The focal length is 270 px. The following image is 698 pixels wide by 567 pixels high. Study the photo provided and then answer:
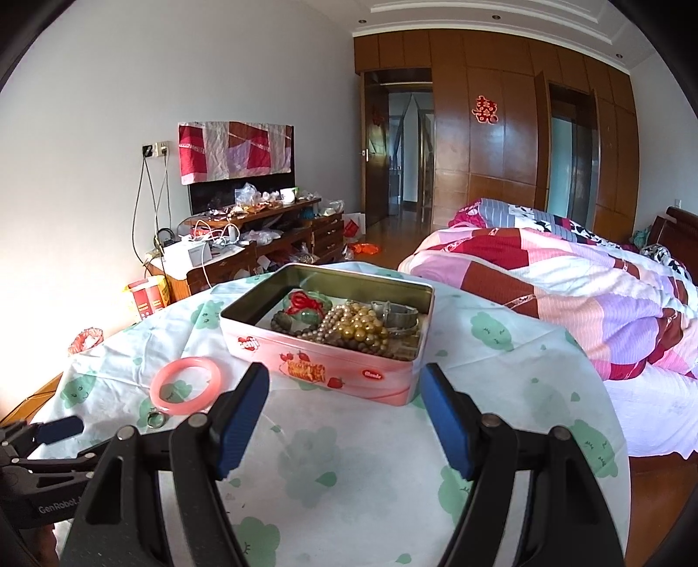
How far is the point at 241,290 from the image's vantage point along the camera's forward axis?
374 mm

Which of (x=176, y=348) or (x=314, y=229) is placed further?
(x=314, y=229)

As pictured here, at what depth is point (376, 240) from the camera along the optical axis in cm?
278.6

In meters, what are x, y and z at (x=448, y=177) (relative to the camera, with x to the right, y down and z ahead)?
(1.194, -1.329, 2.581)

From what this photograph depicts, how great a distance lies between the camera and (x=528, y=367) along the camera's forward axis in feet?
0.70

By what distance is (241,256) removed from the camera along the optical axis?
127.6 cm

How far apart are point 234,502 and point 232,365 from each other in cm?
14.5

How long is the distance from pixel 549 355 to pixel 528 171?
287.7cm

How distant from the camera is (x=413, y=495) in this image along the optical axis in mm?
131

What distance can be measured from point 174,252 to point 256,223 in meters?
0.61

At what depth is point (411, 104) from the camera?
10.329 ft

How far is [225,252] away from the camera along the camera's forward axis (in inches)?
46.14

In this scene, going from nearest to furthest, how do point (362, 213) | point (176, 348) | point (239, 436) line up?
point (239, 436) < point (176, 348) < point (362, 213)

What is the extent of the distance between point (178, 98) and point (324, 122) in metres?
1.52

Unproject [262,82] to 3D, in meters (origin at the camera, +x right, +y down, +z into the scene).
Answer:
(-0.592, -1.633, 1.478)

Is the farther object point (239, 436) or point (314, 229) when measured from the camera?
point (314, 229)

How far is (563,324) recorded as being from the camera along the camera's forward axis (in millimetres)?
378
